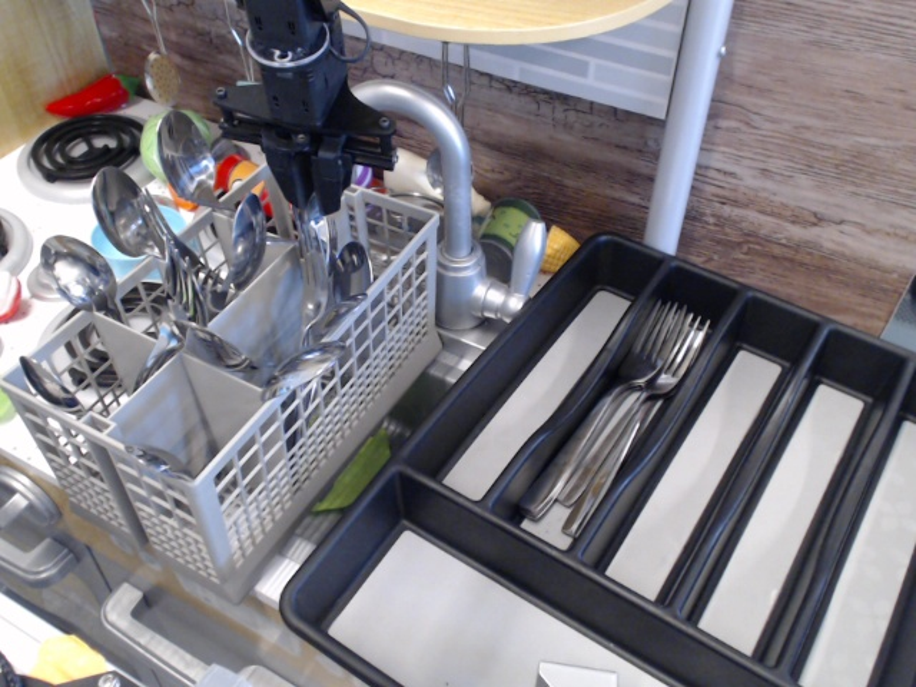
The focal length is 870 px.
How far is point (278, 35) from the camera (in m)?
0.412
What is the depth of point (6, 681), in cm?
25.4
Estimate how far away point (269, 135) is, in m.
0.475
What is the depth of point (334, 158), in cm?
46.9
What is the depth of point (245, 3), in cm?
41.4
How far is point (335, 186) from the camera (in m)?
0.488
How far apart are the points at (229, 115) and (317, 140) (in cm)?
5.0
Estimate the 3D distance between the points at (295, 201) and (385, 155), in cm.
7.1
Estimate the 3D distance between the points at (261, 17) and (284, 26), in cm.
1.1
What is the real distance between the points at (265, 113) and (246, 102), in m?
0.014
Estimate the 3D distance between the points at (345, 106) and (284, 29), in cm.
6.6
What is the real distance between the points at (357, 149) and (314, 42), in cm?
6.9
